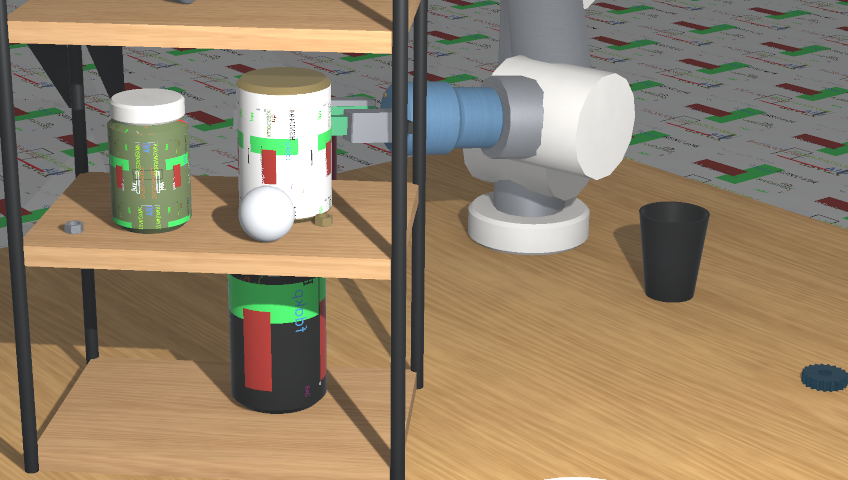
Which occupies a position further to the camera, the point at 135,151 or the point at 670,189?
the point at 670,189

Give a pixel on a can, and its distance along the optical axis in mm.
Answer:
[286,136], 1332 mm

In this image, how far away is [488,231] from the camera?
6.090ft

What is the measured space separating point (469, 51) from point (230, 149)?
1.260m

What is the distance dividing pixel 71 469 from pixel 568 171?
0.545 m

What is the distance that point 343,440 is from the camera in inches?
54.66

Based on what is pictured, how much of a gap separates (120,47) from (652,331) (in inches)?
25.84

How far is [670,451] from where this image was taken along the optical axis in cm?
141.2

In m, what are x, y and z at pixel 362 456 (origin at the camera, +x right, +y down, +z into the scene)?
(-0.048, 0.170, 1.362)

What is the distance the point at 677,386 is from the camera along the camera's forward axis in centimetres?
153.3

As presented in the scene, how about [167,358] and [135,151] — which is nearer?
[135,151]

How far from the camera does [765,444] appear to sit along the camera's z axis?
4.679ft

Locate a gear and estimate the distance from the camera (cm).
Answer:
[824, 377], 153.1 cm

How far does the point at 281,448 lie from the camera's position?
4.506 feet

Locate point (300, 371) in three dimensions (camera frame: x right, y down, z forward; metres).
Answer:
(-0.101, 0.108, 1.420)

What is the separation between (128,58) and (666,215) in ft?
12.197

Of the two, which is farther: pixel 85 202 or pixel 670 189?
pixel 670 189

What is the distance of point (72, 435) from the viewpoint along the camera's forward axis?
139.1cm

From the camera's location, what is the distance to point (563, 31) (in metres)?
1.674
